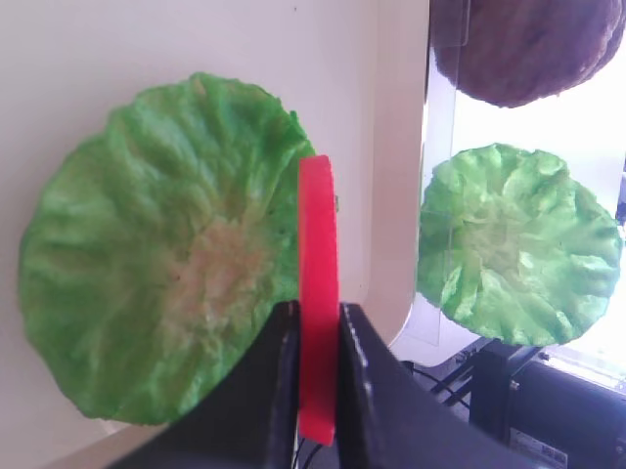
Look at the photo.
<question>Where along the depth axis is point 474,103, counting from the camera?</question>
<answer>Maybe 32.5 cm.</answer>
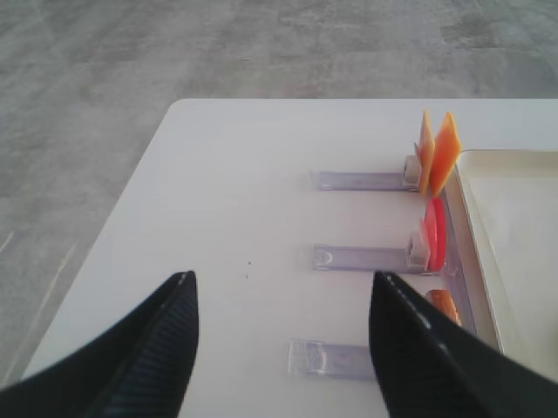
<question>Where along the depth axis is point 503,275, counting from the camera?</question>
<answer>Maybe 48.1 cm.</answer>
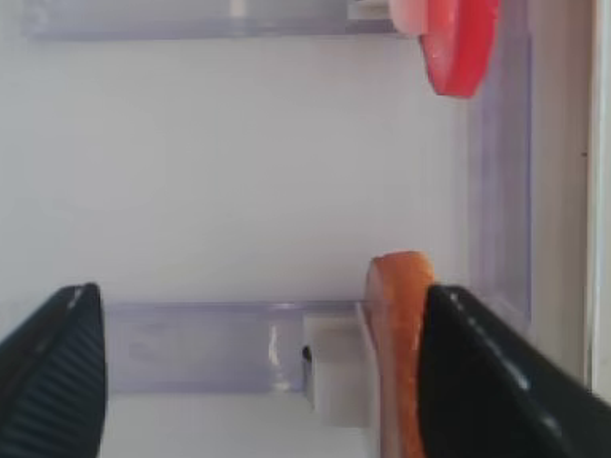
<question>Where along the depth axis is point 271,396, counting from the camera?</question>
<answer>Maybe 29.1 cm.</answer>
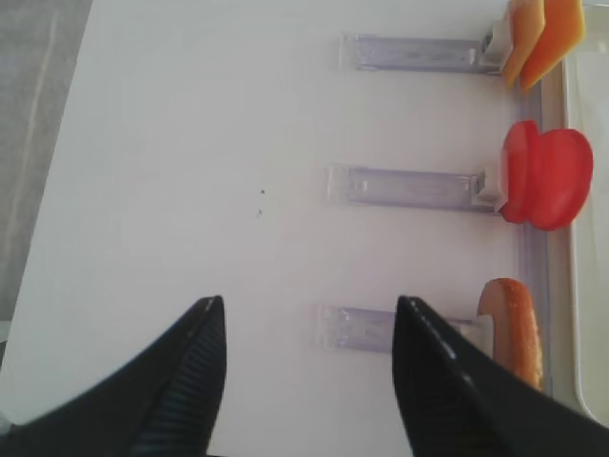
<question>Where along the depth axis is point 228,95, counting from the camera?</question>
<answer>Maybe 46.0 cm.</answer>
